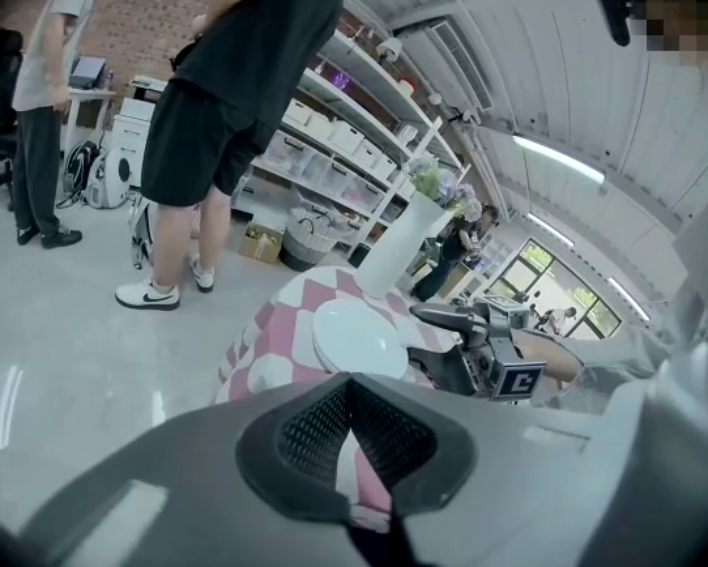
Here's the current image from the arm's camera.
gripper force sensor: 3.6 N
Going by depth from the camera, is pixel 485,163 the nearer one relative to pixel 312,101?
No
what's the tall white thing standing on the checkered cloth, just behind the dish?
it's a white vase with flowers in it.
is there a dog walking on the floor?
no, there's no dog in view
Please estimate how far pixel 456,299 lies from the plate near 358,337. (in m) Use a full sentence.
A straight line from pixel 456,299 to the plate near 358,337 would be 3.92 m long.
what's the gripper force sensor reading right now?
the gripper force sensor reads 3.6 N.
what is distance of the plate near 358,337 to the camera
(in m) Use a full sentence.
The z-distance from the camera to the plate near 358,337 is 0.29 m.
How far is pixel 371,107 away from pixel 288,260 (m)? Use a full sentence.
Measured point to point, pixel 371,107 and pixel 288,260 are 2.08 m apart.
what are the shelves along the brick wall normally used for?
storing and organizing things
